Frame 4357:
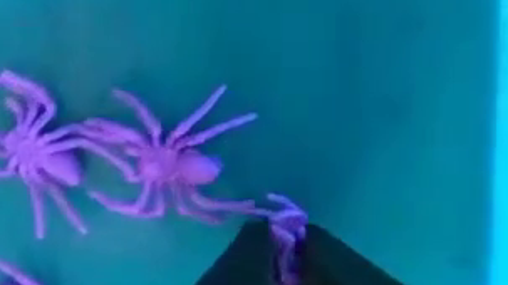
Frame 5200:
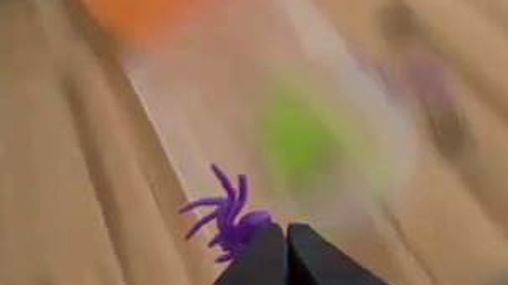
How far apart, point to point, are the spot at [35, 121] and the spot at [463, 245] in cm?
39.0 centimetres.
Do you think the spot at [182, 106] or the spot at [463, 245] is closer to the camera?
The spot at [463, 245].
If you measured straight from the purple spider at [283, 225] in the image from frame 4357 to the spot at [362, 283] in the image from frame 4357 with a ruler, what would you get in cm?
3.2 centimetres.
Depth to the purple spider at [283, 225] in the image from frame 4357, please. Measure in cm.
10.8 centimetres.
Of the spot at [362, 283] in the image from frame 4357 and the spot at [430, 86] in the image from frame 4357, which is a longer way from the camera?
The spot at [430, 86] in the image from frame 4357.
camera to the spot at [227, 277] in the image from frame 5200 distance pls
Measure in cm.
7.9 centimetres.
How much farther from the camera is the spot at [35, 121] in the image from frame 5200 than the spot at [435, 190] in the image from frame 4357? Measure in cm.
40.3 centimetres.
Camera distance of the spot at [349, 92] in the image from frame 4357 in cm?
10.0 centimetres.
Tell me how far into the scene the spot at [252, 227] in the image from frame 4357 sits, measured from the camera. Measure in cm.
10.3 centimetres.
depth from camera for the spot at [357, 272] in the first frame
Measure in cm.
8.2 centimetres.
